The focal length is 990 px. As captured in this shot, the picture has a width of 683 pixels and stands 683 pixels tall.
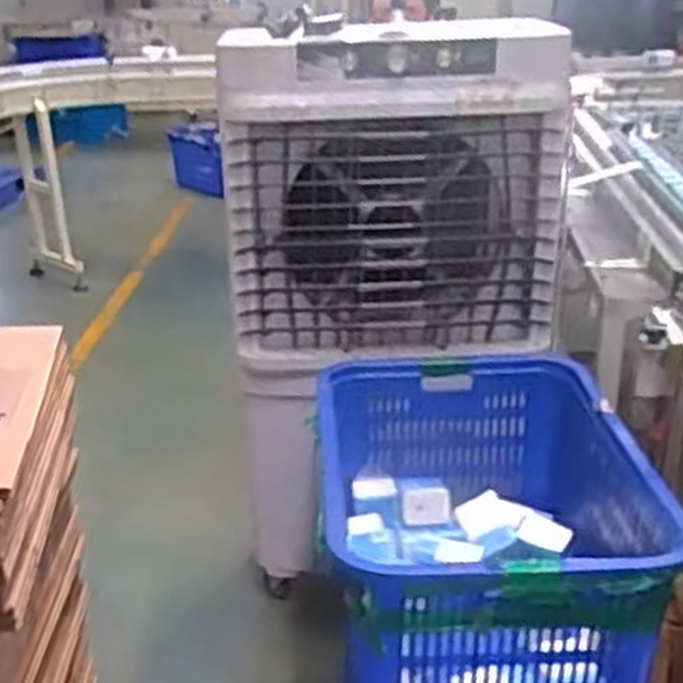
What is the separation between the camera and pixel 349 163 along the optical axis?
1934 mm

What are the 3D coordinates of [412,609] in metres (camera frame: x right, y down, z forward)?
(0.092, 0.348, 1.277)

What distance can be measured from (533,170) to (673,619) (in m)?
0.915

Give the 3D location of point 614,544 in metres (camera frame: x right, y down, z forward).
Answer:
(0.434, 0.323, 1.574)

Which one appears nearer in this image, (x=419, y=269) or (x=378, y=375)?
(x=378, y=375)

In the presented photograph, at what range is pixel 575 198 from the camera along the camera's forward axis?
2.377 meters

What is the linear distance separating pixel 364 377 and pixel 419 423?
0.154 meters

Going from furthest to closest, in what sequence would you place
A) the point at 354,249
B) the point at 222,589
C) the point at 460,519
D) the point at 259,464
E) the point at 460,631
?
the point at 222,589 → the point at 259,464 → the point at 354,249 → the point at 460,519 → the point at 460,631

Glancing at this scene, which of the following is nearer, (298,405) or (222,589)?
(298,405)

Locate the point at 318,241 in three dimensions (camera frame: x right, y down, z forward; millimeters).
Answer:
(-47, -203, 2001)

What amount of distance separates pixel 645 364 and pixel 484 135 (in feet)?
2.061

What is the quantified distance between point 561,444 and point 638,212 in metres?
0.501

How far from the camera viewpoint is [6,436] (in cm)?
101.4

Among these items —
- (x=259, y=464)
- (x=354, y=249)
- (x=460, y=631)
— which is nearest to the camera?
(x=460, y=631)

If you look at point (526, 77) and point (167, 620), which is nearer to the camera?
point (526, 77)

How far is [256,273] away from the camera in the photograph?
2.017 meters

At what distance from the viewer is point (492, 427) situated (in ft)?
6.280

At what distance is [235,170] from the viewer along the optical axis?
193.4 centimetres

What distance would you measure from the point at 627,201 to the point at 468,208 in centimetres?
37.0

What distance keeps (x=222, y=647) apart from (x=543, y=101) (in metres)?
1.371

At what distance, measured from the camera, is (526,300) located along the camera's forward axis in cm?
202.8

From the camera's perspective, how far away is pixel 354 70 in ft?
6.013

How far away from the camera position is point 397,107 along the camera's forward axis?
6.134ft
